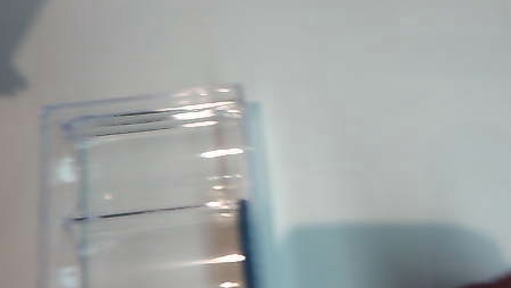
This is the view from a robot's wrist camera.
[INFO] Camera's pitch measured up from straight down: 21 deg
